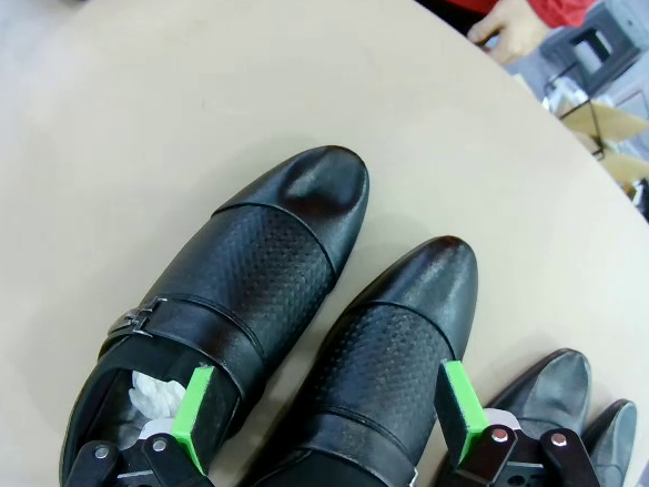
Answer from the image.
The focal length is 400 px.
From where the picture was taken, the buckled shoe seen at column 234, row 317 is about 18.5 centimetres away.
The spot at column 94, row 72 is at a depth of 26.6 centimetres.
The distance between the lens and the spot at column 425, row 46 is 32.0 centimetres.
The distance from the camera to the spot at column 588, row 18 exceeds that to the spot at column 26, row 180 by 97.3 centimetres.
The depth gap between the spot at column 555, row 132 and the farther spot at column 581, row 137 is 83.8 centimetres.
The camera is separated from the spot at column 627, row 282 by 31.4 centimetres.
